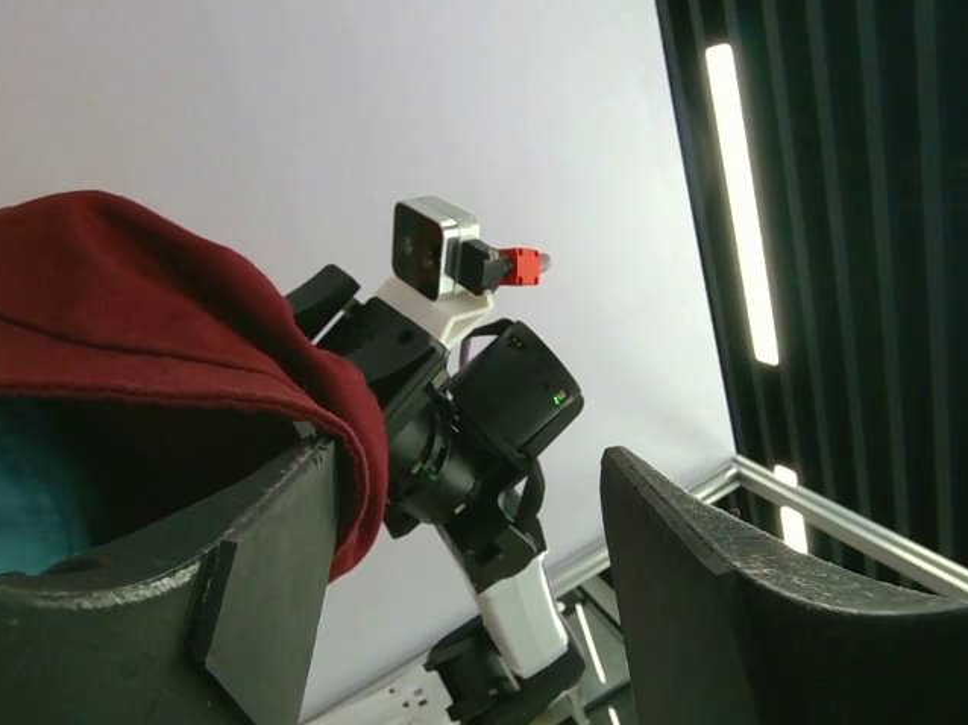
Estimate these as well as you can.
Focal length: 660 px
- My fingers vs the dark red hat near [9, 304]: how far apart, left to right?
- 11.6 centimeters to the left.
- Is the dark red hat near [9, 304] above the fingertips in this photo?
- Yes.
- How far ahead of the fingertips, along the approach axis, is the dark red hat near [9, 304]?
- 3.2 centimeters.
